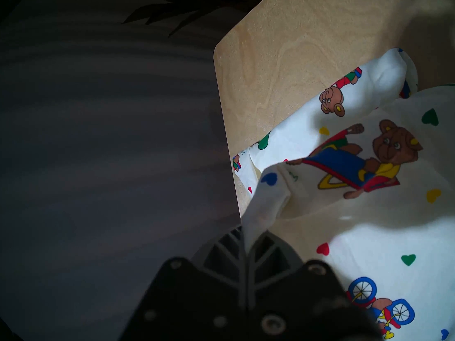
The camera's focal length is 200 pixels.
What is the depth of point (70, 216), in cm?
54.3
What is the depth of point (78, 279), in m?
0.54
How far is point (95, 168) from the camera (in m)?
0.60
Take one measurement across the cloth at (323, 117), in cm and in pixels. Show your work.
True size ≈ 20.8 cm
Edges: (235, 174), (412, 62)
Apparent size = √((412 - 235)² + (174 - 62)²) = 209 px
